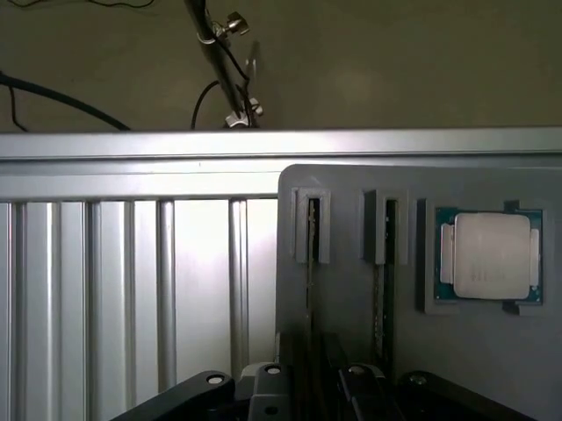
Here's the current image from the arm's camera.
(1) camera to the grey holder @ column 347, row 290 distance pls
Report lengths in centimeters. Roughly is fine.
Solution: About 18 cm.
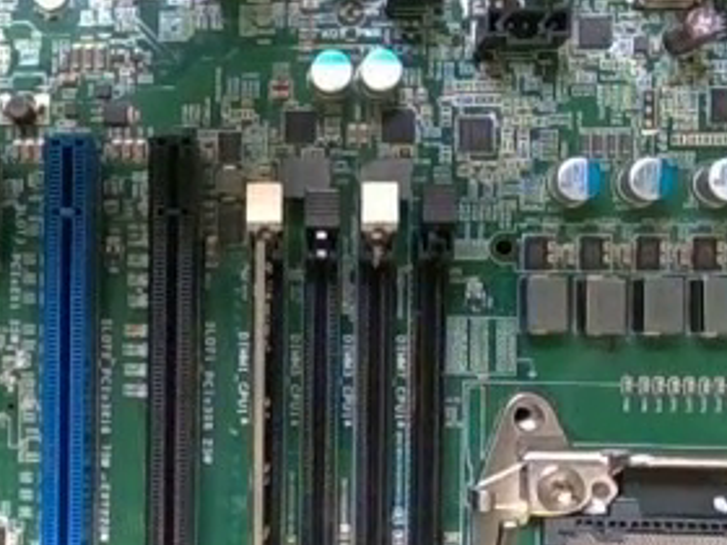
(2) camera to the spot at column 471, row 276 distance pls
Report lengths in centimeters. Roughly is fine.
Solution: About 20 cm.
